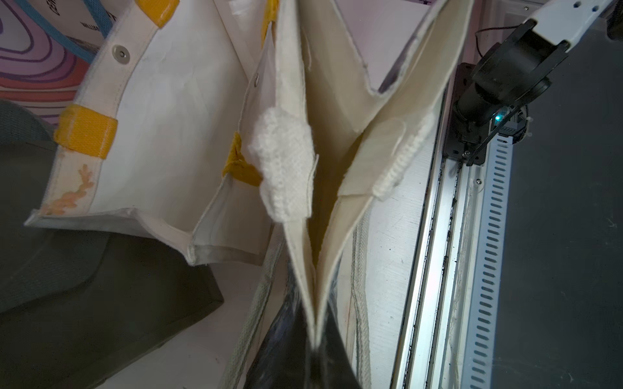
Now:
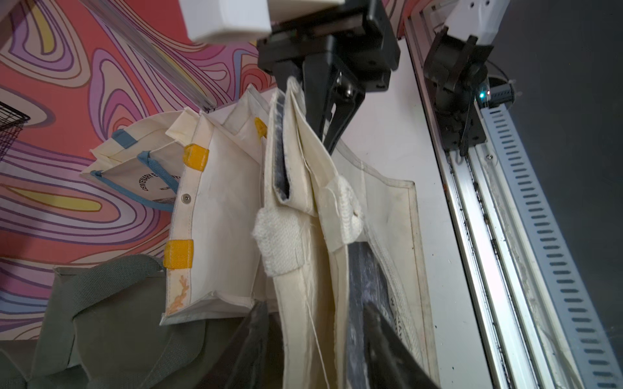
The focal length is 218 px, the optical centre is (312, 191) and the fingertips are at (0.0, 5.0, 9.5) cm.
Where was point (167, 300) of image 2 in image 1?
[47, 193]
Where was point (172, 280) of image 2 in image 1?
[64, 166]
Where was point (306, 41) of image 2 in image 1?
out of view
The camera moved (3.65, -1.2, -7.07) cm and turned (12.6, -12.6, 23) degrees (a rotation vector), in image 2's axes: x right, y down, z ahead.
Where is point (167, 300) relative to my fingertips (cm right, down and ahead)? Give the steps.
Same point in image 1: (47, 193)
Lens distortion: small, but non-square pixels can throw off triangulation
Estimated depth ≈ 26.5 cm
Right of the camera ≈ -17.8 cm
Down from the camera ≈ 12.5 cm
Offset = (right, down, depth) - fingertips = (-17.8, 12.5, 26.5) - (0.0, 5.0, 9.5) = (-17.8, 7.5, 17.0) cm
Between the fingers? no
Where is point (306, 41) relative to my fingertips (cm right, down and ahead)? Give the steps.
Same point in image 1: out of view, so can't triangulate
Estimated depth ≈ 15.1 cm
Right of the camera ≈ -0.4 cm
Down from the camera ≈ -9.7 cm
Offset = (right, down, depth) - fingertips = (-0.4, -9.7, 15.1) - (0.0, 5.0, 9.5) = (-0.4, -14.7, 5.6) cm
Between the fingers? no
